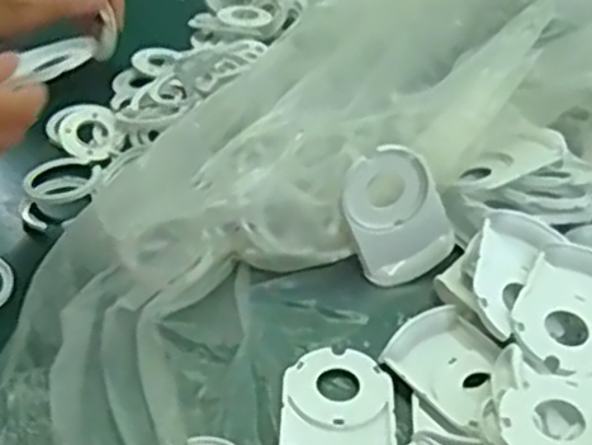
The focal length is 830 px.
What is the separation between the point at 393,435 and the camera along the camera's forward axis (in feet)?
1.354

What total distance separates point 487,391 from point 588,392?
0.177 ft

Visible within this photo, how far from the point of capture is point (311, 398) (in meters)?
0.428

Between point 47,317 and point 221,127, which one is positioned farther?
point 221,127

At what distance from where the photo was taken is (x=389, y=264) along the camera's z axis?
500mm

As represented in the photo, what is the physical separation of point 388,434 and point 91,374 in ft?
0.514

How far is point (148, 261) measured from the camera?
0.489 m

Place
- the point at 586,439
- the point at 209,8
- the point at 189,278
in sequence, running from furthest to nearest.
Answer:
1. the point at 209,8
2. the point at 189,278
3. the point at 586,439

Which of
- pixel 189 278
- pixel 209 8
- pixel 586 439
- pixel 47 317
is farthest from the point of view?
pixel 209 8

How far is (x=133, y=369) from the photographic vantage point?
1.434ft

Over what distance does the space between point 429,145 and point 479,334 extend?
0.389ft

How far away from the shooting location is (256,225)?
497 millimetres

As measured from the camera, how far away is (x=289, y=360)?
1.474 ft

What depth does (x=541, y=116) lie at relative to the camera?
550mm

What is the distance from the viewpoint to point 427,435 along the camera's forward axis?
399 mm

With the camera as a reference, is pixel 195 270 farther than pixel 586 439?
Yes

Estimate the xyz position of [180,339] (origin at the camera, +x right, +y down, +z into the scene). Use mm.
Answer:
(-63, 64, 452)

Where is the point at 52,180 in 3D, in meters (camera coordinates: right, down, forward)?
(-0.164, -0.028, 0.561)

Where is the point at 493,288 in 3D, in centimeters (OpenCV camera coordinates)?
(10.8, 3.6, 44.6)

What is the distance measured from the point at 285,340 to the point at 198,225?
80mm

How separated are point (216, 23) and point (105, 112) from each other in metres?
0.146

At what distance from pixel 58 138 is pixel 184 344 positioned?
21.3cm

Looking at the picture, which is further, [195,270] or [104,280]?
[195,270]
